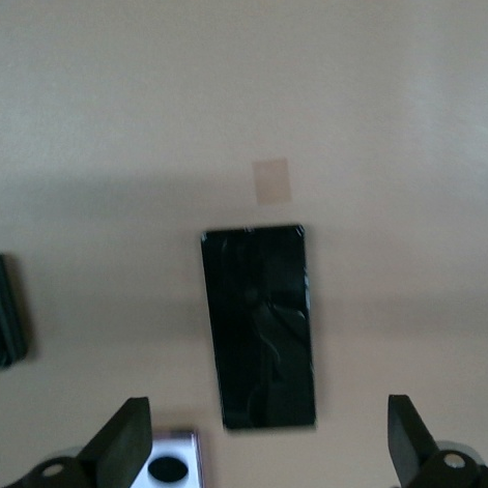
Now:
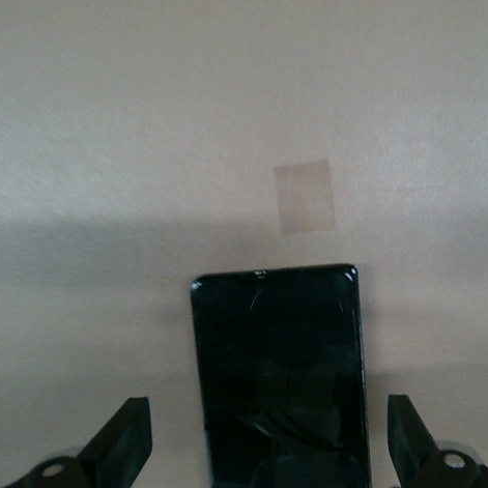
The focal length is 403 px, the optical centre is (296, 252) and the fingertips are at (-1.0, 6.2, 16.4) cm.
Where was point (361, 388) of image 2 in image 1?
[307, 309]
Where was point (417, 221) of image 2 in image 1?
[343, 196]
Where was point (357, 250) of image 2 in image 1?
[306, 214]
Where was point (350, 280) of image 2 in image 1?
[300, 236]
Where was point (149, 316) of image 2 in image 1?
[168, 254]
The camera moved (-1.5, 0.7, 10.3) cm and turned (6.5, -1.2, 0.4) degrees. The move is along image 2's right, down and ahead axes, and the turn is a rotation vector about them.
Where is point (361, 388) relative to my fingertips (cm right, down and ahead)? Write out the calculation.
Same point in image 1: (307, 309)
Lens distortion: small
Without the rotation = (307, 309) rotated by (-6.5, 1.2, -0.4) degrees = (316, 357)
Shift in x = 316 − 361 = -45 px
Pixels from centre = 316 − 296 = 20 px
Depth = (focal length × move right − pixels from centre × move ahead) / shift = (403 × (-1.5) − 20 × 10.3) / (-45) = (-604.5 − 206) / (-45) = -810.5 / (-45) = 18.0 cm
Right of the camera = (x − centre x) × depth / focal length = (361 − 296) × 18.0 / 403 = 2.9 cm
Down from the camera = (y − centre y) × depth / focal length = (388 − 252) × 18.0 / 403 = 6.1 cm
From the fingertips = (right, down, depth) − fingertips = (2.9, 6.1, 18.0) − (-1.0, 6.2, 16.4) = (3.9, -0.1, 1.6) cm
If I closed now, would that point be between the fingertips? no
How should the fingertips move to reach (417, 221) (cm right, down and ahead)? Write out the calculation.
Same point in image 1: (343, 196)
Lens distortion: small
Without the rotation = (343, 196) rotated by (-6.5, 1.2, -0.4) degrees = (351, 242)
Shift in x = 351 − 417 = -66 px
Pixels from centre = 351 − 296 = 55 px
Depth = (focal length × move right − pixels from centre × move ahead) / shift = (403 × (-1.5) − 55 × 10.3) / (-66) = (-604.5 − 566.5) / (-66) = -1171 / (-66) = 17.7 cm
Right of the camera = (x − centre x) × depth / focal length = (417 − 296) × 17.7 / 403 = 5.3 cm
Down from the camera = (y − centre y) × depth / focal length = (221 − 252) × 17.7 / 403 = -1.4 cm
From the fingertips = (right, down, depth) − fingertips = (5.3, -1.4, 17.7) − (-1.0, 6.2, 16.4) = (6.3, -7.6, 1.3) cm
If I closed now, would that point be between the fingertips? no
